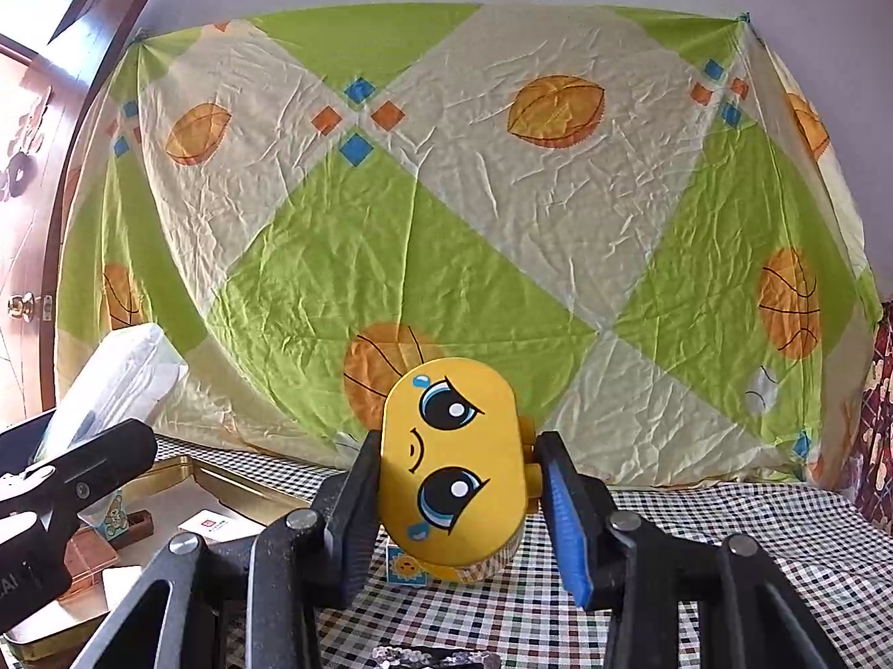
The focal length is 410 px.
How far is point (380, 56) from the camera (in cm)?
49.5
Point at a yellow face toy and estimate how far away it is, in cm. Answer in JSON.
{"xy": [454, 488], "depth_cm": 9.7}
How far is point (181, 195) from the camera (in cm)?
50.9
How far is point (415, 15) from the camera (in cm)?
49.2
